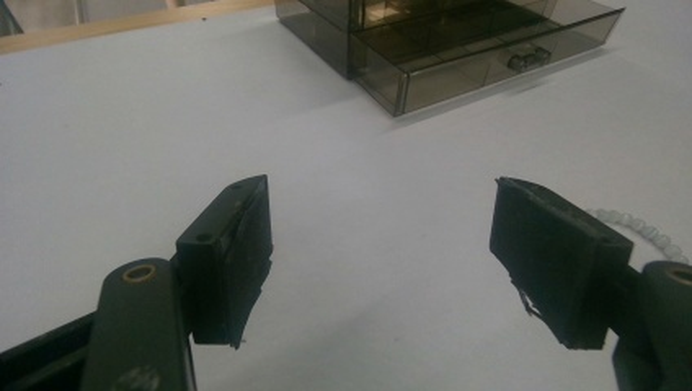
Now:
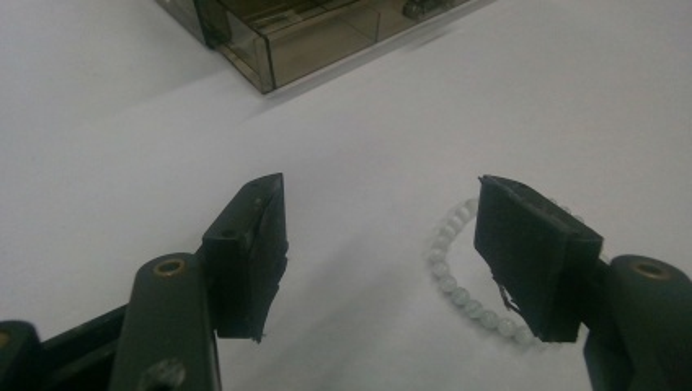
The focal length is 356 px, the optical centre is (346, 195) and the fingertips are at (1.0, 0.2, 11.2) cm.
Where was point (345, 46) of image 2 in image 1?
[456, 87]
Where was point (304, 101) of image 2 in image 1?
[424, 126]
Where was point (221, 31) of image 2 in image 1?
[360, 67]
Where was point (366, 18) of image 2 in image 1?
[477, 67]
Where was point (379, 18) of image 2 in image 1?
[489, 68]
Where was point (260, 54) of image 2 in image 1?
[400, 86]
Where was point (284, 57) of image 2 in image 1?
[412, 91]
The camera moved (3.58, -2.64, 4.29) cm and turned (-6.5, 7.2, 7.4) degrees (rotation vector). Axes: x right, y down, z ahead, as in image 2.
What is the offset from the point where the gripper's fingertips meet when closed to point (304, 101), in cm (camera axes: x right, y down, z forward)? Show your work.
In image 1: (424, 126)
Lens distortion: small
With the camera's turn undone = (424, 126) rotated by (6.5, -7.2, -7.4) degrees = (368, 78)
Disparity in x = 368 − 304 = 64 px
Pixels from centre = 368 − 346 = 22 px
Depth = (focal length × move right − pixels from centre × move ahead) / disparity = (356 × 3.58 − 22 × 4.29) / 64 = (1274.48 − 94.38) / 64 = 1180.1 / 64 = 18.4 cm
Right of the camera = (x − centre x) × depth / focal length = (304 − 346) × 18.4 / 356 = -2.2 cm
Down from the camera = (y − centre y) × depth / focal length = (101 − 195) × 18.4 / 356 = -4.9 cm
From the fingertips = (right, down, depth) − fingertips = (-2.2, -4.9, 18.4) − (1.0, 0.2, 11.2) = (-3.2, -5.1, 7.2) cm
Is that point where the fingertips would close? no
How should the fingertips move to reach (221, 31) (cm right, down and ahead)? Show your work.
In image 1: (360, 67)
Lens distortion: small
With the camera's turn undone = (360, 67) rotated by (6.5, -7.2, -7.4) degrees = (295, 21)
Disparity in x = 295 − 221 = 74 px
Pixels from centre = 295 − 346 = -51 px
Depth = (focal length × move right − pixels from centre × move ahead) / disparity = (356 × 3.58 − (-51) × 4.29) / 74 = (1274.48 − (-218.79)) / 74 = 1493.27 / 74 = 20.2 cm
Right of the camera = (x − centre x) × depth / focal length = (221 − 346) × 20.2 / 356 = -7.1 cm
Down from the camera = (y − centre y) × depth / focal length = (31 − 195) × 20.2 / 356 = -9.3 cm
From the fingertips = (right, down, depth) − fingertips = (-7.1, -9.3, 20.2) − (1.0, 0.2, 11.2) = (-8.1, -9.5, 9.0) cm
Is that point where the fingertips would close? no
